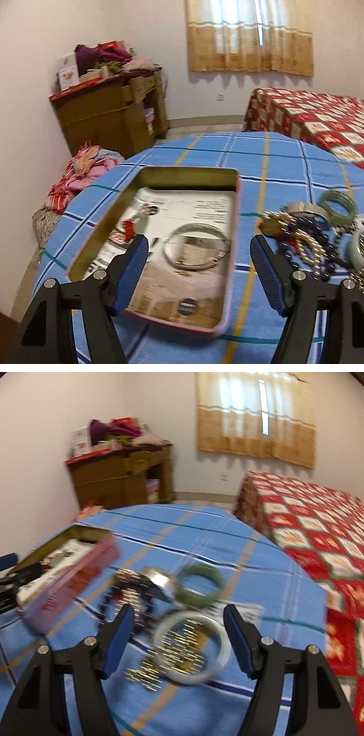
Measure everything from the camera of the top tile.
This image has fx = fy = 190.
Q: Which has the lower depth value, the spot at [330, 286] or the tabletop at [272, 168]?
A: The spot at [330, 286].
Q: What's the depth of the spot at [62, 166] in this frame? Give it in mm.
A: About 1150 mm.
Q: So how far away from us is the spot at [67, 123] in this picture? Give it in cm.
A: Approximately 110.4 cm.
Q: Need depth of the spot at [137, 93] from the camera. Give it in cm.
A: I'd say 108.1 cm.
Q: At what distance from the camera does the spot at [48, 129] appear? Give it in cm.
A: 99.9 cm from the camera.
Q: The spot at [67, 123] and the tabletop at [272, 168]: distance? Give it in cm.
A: Straight line: 133.4 cm.
